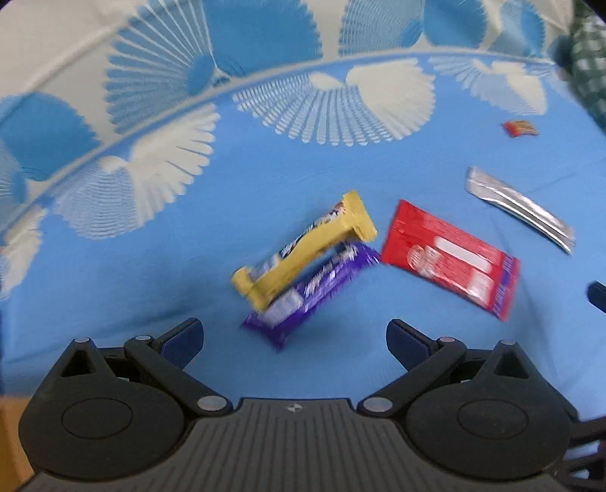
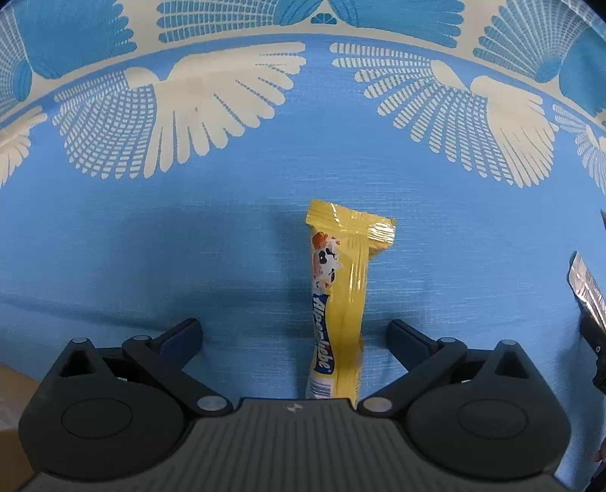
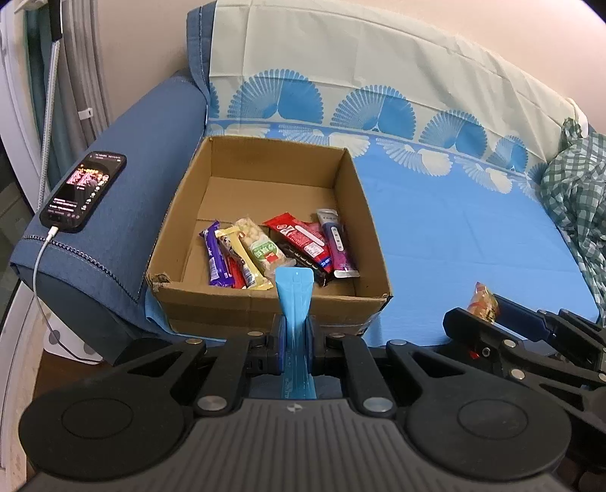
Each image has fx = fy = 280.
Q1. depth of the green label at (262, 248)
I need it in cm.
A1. 42.4 cm

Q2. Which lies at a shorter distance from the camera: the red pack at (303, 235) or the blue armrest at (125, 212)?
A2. the blue armrest

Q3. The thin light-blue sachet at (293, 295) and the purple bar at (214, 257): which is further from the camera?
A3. the purple bar

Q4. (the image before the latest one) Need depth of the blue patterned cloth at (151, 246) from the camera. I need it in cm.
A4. 15.8 cm

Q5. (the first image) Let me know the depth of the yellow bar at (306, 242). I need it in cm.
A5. 20.0 cm

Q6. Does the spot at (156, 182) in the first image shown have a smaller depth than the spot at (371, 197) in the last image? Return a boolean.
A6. true

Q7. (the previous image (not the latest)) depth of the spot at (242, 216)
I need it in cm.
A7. 16.3 cm

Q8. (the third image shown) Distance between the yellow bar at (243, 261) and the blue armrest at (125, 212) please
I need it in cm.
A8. 18.4 cm

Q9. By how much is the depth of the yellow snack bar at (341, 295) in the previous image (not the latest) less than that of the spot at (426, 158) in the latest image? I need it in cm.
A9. 68.5 cm

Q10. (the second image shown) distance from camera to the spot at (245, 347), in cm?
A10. 14.0 cm

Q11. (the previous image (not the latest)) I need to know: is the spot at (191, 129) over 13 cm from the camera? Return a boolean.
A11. true

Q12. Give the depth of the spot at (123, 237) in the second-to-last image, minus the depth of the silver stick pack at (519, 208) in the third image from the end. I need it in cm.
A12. -6.7 cm

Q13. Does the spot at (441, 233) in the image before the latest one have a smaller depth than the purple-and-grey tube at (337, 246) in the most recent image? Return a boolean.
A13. true

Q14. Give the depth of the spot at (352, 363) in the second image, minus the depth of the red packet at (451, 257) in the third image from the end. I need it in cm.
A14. -10.5 cm

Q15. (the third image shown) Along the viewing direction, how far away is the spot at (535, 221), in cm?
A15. 69.7 cm

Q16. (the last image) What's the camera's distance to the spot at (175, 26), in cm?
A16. 64.3 cm

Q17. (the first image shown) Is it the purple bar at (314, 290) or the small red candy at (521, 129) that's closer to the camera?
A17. the purple bar

